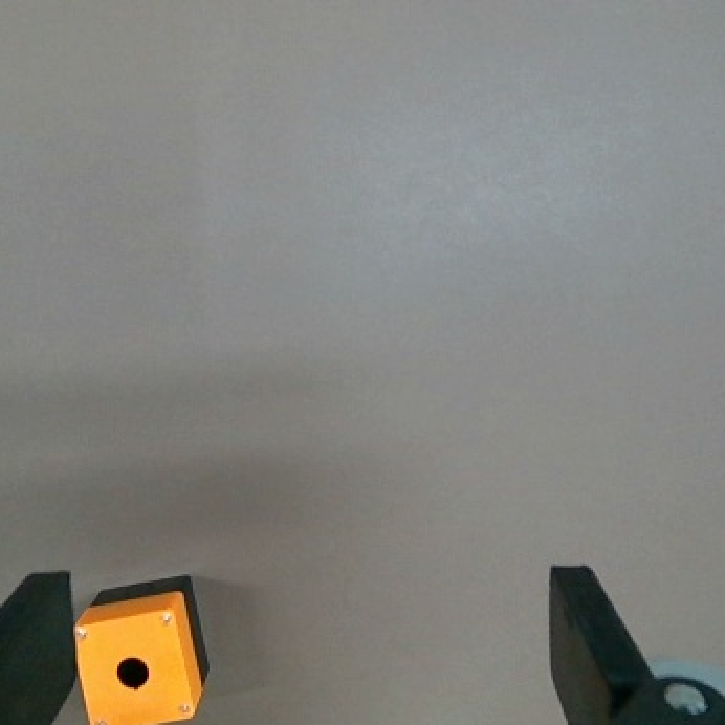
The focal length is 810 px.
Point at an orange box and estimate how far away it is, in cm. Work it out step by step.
Location: (139, 635)
Endpoints: (128, 588), (153, 724)
Size in the image = √((153 − 128)² + (724 − 588)²) = 138 px
Physical size ≈ 9.4 cm
Distance = focal length × physical size ÷ size in the image = 810 × 9.4 ÷ 138 = 55.2 cm
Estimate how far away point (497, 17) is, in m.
0.595
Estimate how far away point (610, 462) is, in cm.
61.3
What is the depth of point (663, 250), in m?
0.606
